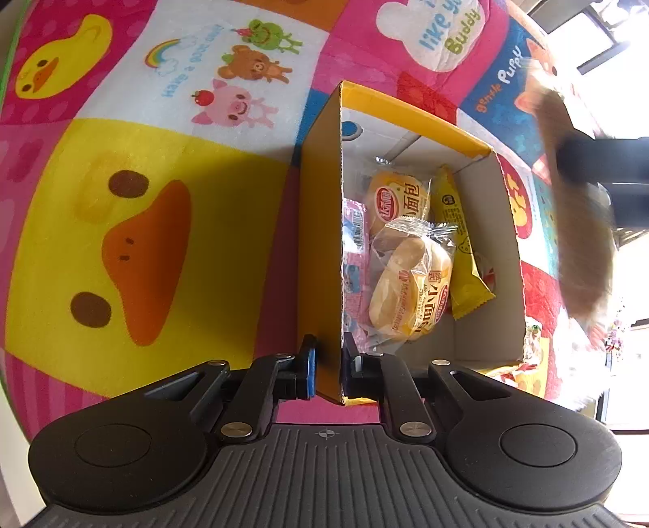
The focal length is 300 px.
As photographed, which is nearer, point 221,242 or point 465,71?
point 221,242

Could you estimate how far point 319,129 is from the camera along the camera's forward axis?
0.607 ft

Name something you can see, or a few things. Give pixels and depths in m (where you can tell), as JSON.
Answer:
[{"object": "pink packet", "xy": [353, 260]}, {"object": "yellow snack stick", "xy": [458, 243], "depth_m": 0.221}, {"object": "colourful cartoon mat", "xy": [142, 223], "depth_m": 0.175}, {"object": "yellow cardboard box", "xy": [320, 252], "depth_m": 0.161}]

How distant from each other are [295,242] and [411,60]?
27.8cm

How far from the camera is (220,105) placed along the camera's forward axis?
0.217 m

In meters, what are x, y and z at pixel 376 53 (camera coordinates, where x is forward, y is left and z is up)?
(0.290, -0.061, 0.252)

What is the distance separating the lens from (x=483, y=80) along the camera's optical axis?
0.313 metres

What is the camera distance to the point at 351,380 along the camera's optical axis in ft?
0.318

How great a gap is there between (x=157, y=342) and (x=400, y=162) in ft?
0.765

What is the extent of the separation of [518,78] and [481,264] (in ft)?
1.026

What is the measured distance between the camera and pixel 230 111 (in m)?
0.220

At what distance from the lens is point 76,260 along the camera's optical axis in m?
0.151

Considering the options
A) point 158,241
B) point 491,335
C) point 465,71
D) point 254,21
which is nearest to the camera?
point 158,241

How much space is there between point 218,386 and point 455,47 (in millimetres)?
416

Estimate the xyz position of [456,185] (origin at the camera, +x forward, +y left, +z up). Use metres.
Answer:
(0.247, -0.118, 0.074)

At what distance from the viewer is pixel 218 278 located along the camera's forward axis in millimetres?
190

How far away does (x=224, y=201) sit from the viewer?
20.3 centimetres

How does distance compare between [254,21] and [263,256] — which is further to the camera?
[254,21]
